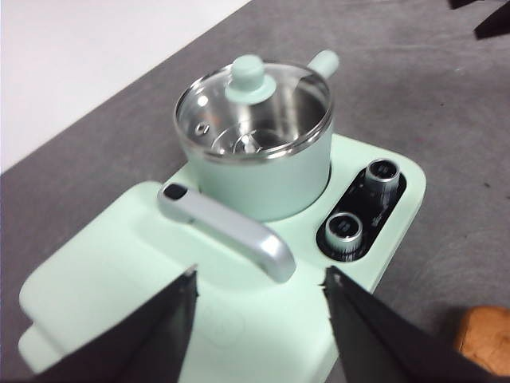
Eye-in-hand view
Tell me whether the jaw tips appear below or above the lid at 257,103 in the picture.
The jaw tips appear below the lid at 257,103 in the picture.
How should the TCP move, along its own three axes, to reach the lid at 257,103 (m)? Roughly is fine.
From the current fingertip position, the lid at 257,103 is reached by moving 0.00m left, 0.03m up and 0.25m forward.
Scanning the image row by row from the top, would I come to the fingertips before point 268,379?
Yes.
